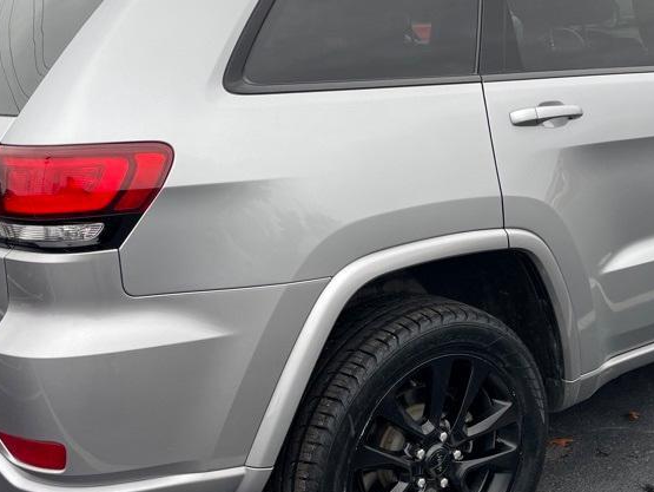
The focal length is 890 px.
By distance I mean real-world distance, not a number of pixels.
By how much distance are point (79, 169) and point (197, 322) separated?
40 cm

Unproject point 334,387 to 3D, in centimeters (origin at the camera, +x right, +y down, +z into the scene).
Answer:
(2, 34, 214)

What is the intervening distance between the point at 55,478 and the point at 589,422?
2.15 meters

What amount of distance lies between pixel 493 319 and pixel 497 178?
384 millimetres

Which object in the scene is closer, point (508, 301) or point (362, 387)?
point (362, 387)

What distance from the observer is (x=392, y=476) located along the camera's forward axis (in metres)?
2.40

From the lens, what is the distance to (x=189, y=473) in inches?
81.2

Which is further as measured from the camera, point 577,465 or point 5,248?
point 577,465

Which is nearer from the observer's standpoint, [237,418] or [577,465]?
[237,418]

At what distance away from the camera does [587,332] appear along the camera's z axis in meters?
2.62

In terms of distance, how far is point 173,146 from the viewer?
1935 millimetres

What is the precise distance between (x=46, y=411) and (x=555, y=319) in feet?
4.59

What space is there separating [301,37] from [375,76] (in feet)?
0.72

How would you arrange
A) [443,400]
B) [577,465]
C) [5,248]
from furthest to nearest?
[577,465] → [443,400] → [5,248]

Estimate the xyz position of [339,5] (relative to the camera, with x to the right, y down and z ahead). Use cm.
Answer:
(3, -60, 224)

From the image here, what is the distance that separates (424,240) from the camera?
7.23ft

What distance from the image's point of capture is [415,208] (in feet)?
7.14

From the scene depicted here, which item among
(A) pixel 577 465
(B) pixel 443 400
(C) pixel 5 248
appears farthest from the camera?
(A) pixel 577 465

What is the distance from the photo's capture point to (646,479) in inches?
117

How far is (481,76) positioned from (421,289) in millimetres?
622

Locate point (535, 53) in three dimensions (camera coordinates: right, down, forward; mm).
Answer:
(605, -558, 2536)

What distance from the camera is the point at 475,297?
2.68 metres

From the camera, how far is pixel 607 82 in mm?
2620
